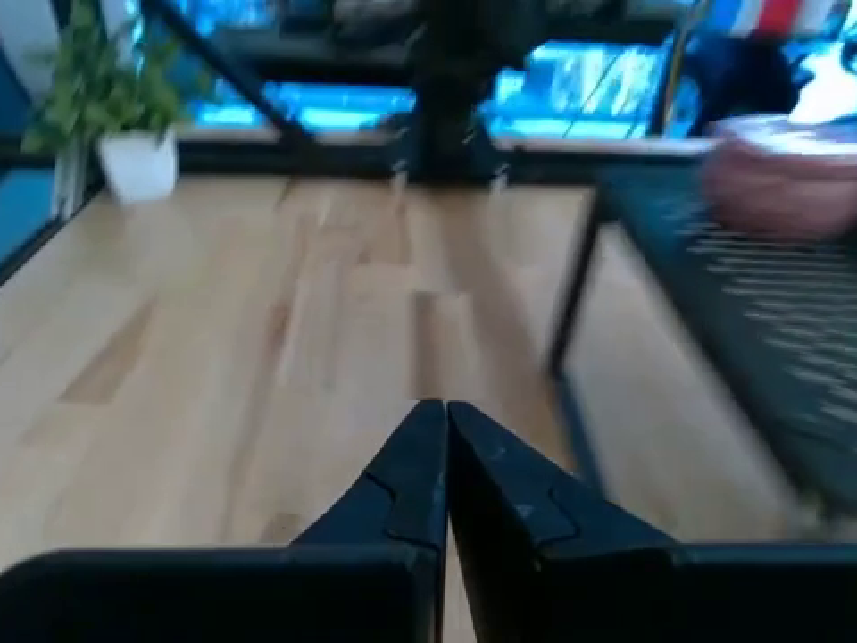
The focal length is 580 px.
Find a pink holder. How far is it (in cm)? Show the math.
Position in the image: (793, 177)
Opposite edges: (789, 238), (805, 125)
Size in pixels = √((805 − 789)² + (238 − 125)²) = 114 px
Real size ≈ 4.9 cm
Depth = focal length × real size ÷ size in pixels = 580 × 4.9 ÷ 114 = 24.9 cm
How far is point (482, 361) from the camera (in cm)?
38.9
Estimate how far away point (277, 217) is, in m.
0.55
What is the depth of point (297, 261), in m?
0.49
